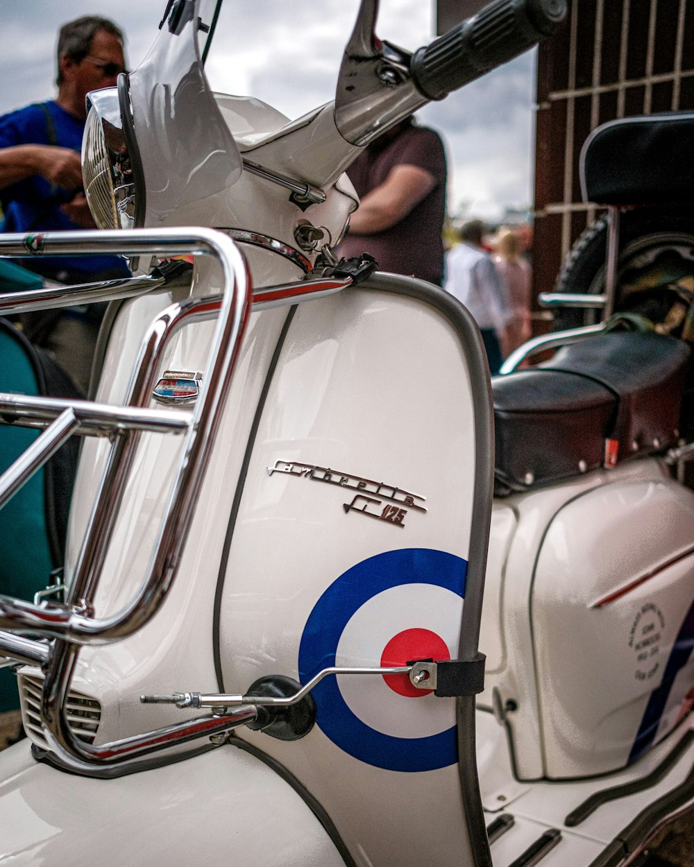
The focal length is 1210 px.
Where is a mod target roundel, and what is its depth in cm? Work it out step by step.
Pixel: (387, 637)
Opposite edges: (378, 766), (395, 551)
Apparent span = √((395 - 378)² + (766 - 551)²) = 216 px
Physical span ≈ 19.9 cm
Depth = focal length · physical span / apparent span = 1210 · 19.9 / 216 = 111.5 cm
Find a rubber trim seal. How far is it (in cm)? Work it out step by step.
Pixel: (238, 502)
Opposite edges: (217, 687), (295, 304)
Apparent span = √((295 - 217)² + (687 - 304)²) = 391 px
Physical span ≈ 36.8 cm
Depth = focal length · physical span / apparent span = 1210 · 36.8 / 391 = 113.9 cm
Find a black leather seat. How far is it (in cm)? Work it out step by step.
Pixel: (587, 408)
Opposite edges: (497, 453), (688, 359)
Apparent span = √((688 - 497)² + (453 - 359)²) = 213 px
Physical span ≈ 26.7 cm
Depth = focal length · physical span / apparent span = 1210 · 26.7 / 213 = 151.7 cm
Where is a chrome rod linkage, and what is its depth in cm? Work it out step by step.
Pixel: (231, 699)
Opposite edges: (142, 701), (434, 670)
Apparent span = √((434 - 142)² + (701 - 670)²) = 294 px
Physical span ≈ 25.6 cm
Depth = focal length · physical span / apparent span = 1210 · 25.6 / 294 = 105.4 cm
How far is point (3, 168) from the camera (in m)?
1.756
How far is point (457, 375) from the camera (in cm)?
115.3
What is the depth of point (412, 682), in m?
1.095
